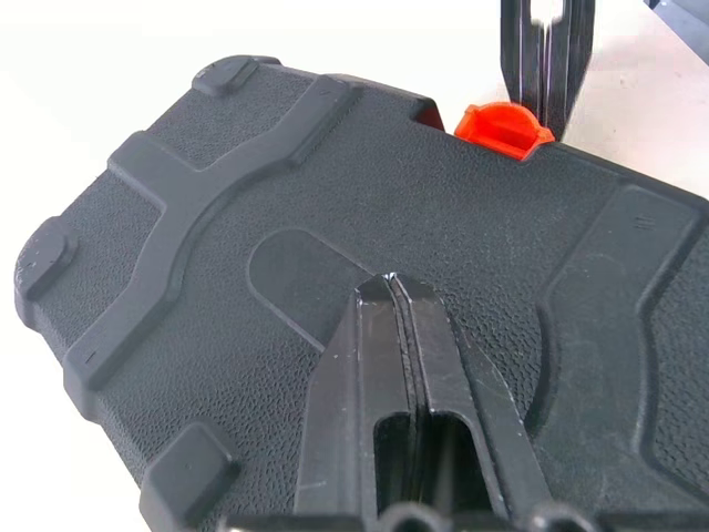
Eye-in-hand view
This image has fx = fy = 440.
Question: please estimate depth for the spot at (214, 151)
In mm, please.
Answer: 159

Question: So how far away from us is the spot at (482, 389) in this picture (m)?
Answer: 0.063

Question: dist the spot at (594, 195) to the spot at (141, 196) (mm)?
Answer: 149

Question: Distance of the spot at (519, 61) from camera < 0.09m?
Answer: Nope.

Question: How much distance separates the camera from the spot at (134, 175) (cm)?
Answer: 16.5

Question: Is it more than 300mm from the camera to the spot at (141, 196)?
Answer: Nope.

